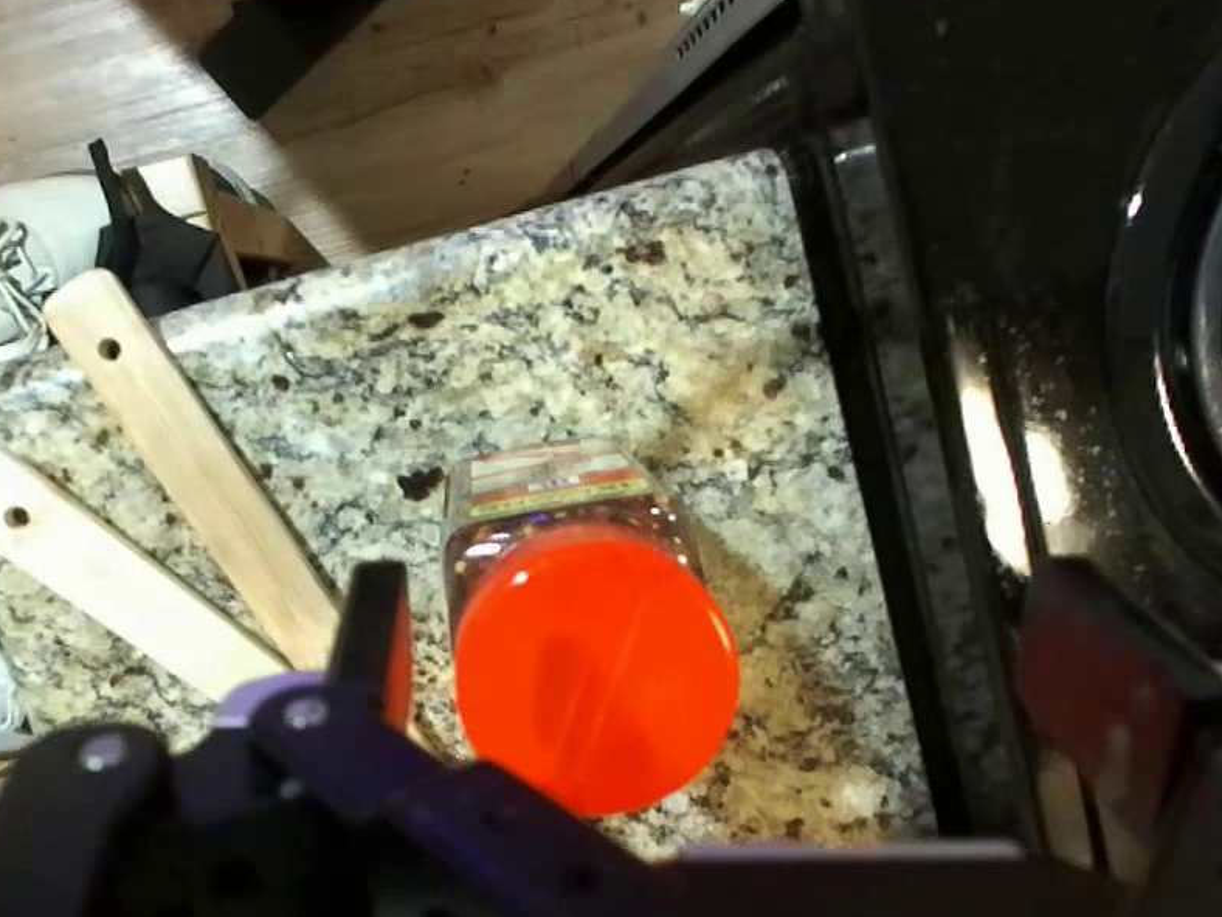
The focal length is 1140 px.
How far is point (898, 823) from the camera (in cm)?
38.5
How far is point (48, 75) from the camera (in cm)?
111.2
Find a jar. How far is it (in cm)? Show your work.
Location: (597, 654)
Endpoints: (453, 641), (722, 615)
Apparent size = sqrt((722 - 453)^2 + (641 - 615)^2) = 270 px
Actual size: about 5.2 cm
Distance = focal length * actual size / apparent size = 1140 * 5.2 / 270 = 22.0 cm
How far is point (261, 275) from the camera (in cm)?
102.1
